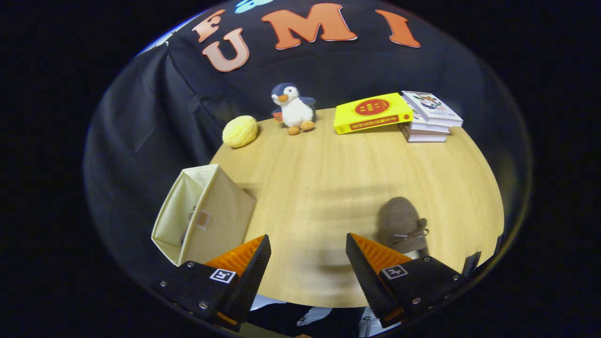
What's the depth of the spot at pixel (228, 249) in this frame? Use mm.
281 millimetres
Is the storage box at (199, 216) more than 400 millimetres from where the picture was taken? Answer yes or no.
no
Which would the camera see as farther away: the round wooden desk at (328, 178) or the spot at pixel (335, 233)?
the round wooden desk at (328, 178)
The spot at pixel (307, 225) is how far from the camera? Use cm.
33.0 centimetres
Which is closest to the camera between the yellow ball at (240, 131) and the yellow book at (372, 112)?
the yellow book
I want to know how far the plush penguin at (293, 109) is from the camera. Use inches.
20.2 inches
